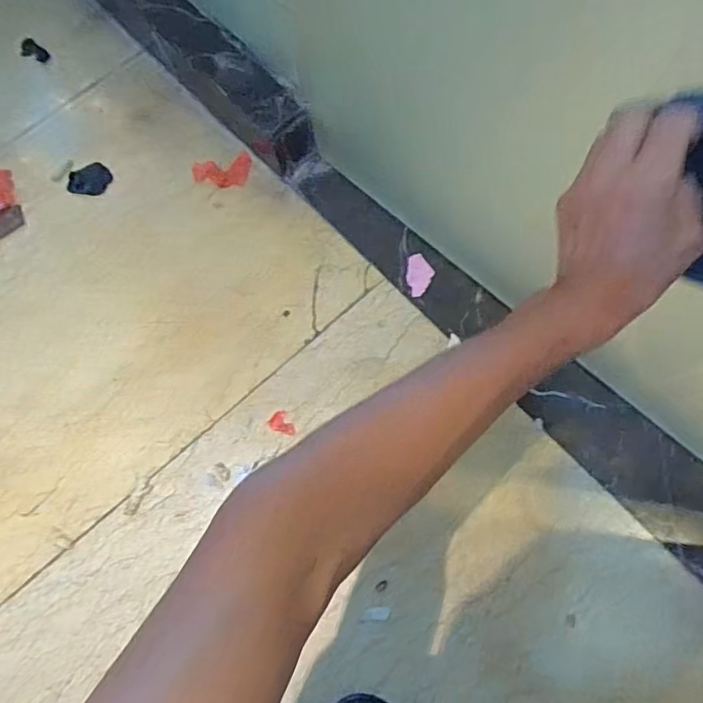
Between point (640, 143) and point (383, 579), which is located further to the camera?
point (383, 579)

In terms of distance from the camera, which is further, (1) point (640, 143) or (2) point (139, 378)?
(2) point (139, 378)

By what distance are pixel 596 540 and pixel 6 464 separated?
0.661 meters

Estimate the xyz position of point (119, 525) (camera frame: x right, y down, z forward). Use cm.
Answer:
(-25.5, 19.1, 58.4)

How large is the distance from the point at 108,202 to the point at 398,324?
43.2 centimetres

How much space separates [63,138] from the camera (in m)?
0.755

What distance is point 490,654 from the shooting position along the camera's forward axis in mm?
546

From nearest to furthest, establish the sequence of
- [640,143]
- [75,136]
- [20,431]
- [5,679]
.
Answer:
1. [640,143]
2. [5,679]
3. [20,431]
4. [75,136]

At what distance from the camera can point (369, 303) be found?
2.254 ft

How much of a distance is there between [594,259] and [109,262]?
626mm

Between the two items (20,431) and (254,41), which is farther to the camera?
(254,41)

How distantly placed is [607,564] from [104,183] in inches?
31.36

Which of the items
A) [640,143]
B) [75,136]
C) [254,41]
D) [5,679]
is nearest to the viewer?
[640,143]

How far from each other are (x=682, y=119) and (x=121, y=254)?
66.4 cm

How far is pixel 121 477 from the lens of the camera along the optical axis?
23.93 inches

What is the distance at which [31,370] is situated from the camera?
63.6 cm

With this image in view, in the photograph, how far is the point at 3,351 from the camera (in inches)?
25.28

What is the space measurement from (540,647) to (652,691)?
0.367ft

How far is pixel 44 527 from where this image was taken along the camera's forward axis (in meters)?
0.571

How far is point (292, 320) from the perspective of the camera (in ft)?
2.257

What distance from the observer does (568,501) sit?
0.591m

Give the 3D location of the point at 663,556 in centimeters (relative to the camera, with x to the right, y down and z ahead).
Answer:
(33.2, 21.9, 56.6)

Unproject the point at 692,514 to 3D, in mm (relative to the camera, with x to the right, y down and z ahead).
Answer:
(370, 177, 577)
